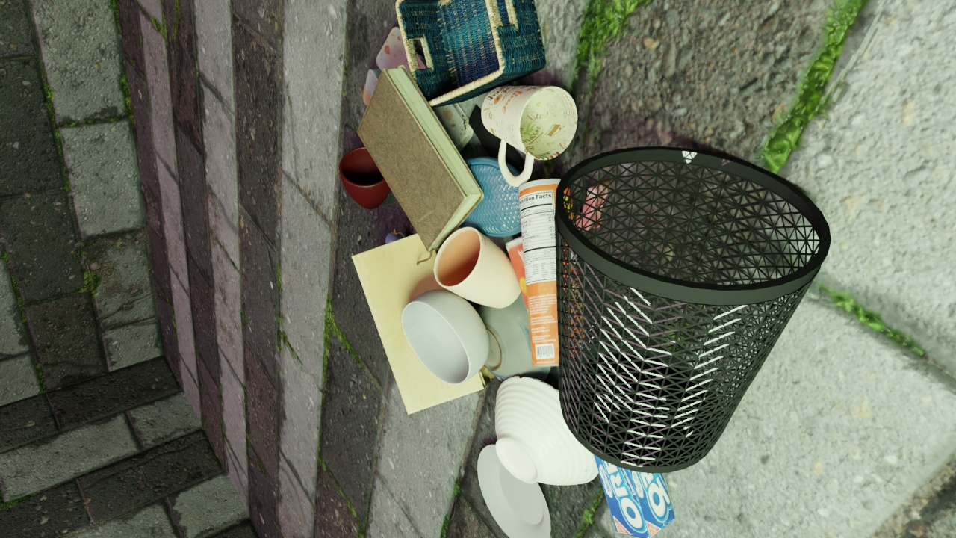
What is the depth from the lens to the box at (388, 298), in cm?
102.5
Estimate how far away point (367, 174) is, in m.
1.097
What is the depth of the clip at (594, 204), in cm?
78.2
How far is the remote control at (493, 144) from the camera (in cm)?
89.6
